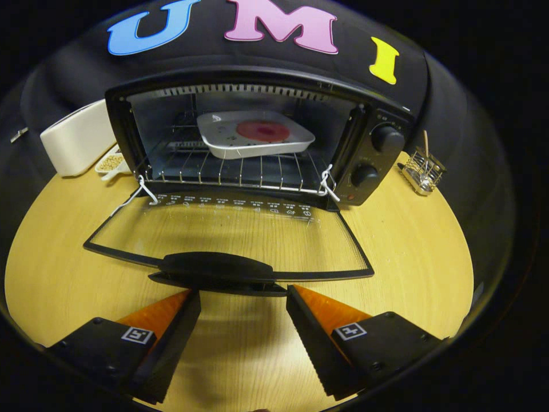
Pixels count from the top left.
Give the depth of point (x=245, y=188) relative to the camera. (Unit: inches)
8.6in
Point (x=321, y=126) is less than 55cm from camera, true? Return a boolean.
true
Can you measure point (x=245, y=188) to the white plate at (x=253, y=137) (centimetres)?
8.9cm
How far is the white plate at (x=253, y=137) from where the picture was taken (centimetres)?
24.3cm
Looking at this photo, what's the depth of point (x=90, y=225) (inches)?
6.8in
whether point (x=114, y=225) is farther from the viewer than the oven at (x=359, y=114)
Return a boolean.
true
